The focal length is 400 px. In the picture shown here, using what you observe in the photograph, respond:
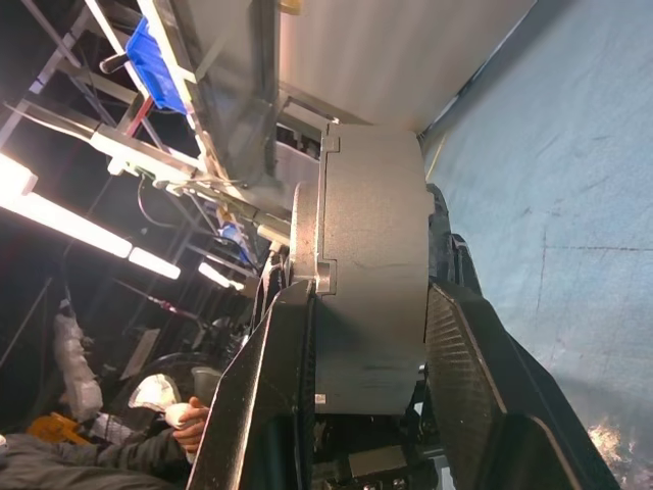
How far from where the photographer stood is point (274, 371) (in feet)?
0.218

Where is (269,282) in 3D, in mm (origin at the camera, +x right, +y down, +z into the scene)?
(-16, 11, 125)

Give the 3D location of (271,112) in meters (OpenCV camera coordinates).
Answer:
(-0.126, -0.334, 1.010)

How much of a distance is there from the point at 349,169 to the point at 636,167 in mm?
218

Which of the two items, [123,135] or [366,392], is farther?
[123,135]

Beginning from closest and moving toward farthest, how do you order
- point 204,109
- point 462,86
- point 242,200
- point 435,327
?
point 435,327
point 204,109
point 462,86
point 242,200

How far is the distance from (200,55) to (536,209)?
1.479 ft

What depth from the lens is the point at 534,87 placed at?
447mm

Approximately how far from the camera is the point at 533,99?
1.414 feet

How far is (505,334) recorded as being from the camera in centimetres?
7.0

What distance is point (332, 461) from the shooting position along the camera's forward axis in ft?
0.412

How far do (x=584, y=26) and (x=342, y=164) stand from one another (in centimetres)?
43.5

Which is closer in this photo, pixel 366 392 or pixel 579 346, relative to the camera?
pixel 366 392

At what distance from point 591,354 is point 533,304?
0.066 m

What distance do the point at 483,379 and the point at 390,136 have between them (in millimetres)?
69

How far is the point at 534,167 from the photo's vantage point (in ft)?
1.170

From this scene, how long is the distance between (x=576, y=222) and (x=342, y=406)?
226mm

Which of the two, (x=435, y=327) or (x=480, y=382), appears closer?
(x=480, y=382)

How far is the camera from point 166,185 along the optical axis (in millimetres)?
911

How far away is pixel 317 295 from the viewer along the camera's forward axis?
9.0 cm

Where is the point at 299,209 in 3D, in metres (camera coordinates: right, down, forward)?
(-0.006, -0.010, 0.109)

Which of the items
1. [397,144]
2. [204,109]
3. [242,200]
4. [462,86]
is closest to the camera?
[397,144]

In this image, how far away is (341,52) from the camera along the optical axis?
2.688 ft
